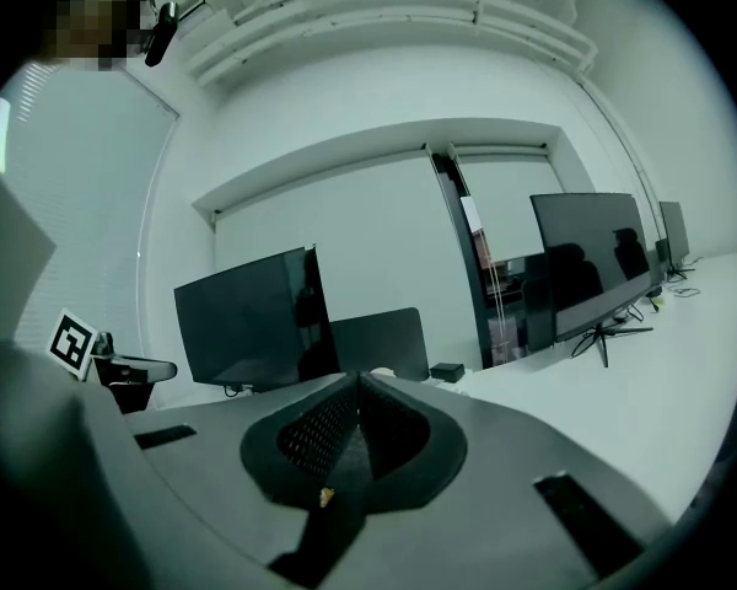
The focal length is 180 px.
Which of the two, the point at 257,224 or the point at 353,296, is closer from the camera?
the point at 353,296

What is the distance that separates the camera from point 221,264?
2.810 feet

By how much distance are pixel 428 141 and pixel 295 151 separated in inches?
25.05

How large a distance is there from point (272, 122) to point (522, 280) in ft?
5.00

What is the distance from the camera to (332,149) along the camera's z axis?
2.297 ft

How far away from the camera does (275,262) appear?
437 millimetres

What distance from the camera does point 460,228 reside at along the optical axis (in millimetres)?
741

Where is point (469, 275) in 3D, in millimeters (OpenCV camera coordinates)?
(426, -76, 724)

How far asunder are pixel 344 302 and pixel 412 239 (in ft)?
1.27

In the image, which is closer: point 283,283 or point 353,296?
point 283,283

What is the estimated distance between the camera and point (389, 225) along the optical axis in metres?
0.75

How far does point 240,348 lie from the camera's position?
0.47m

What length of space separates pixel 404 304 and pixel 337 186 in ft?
2.06

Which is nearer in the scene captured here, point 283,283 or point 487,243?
point 283,283

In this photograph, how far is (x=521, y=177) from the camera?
72.7cm

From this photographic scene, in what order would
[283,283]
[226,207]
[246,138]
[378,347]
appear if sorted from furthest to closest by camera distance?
[226,207]
[246,138]
[378,347]
[283,283]

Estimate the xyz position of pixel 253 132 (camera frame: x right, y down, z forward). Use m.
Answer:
(-0.629, -0.891, 0.702)

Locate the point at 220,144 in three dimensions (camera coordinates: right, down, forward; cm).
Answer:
(-89.8, -90.8, 73.2)

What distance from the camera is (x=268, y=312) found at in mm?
446

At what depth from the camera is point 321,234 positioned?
0.79 metres

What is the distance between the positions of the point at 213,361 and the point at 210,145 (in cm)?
130.2

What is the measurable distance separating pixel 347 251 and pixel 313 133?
1.912 feet

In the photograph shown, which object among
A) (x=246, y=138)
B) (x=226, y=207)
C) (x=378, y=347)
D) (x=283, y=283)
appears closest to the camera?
(x=283, y=283)
